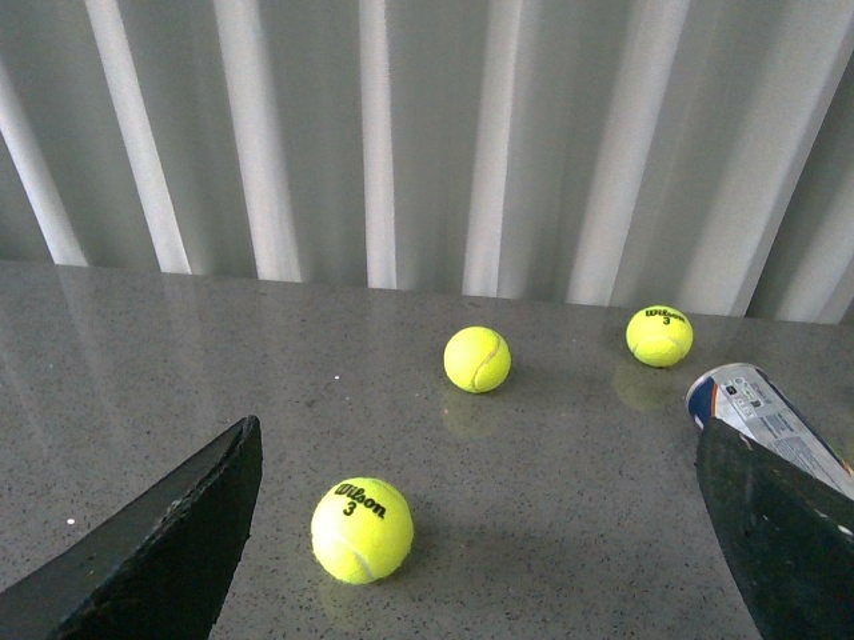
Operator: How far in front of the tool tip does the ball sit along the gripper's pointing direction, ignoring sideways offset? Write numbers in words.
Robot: Fifteen centimetres.
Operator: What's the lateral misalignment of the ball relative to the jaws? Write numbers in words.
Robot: Five centimetres left.
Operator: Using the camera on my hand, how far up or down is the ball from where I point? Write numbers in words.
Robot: Twenty centimetres down.
